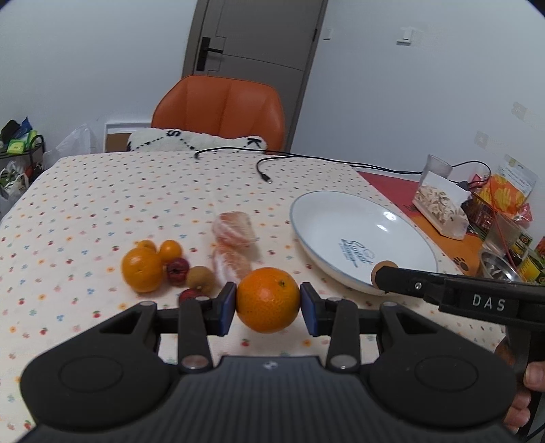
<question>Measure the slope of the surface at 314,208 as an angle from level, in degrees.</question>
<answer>40</answer>
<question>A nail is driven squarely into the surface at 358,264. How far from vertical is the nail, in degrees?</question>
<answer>1</answer>
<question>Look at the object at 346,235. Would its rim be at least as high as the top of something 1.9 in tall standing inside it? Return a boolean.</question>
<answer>false</answer>
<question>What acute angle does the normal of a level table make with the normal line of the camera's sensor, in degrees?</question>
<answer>58</answer>
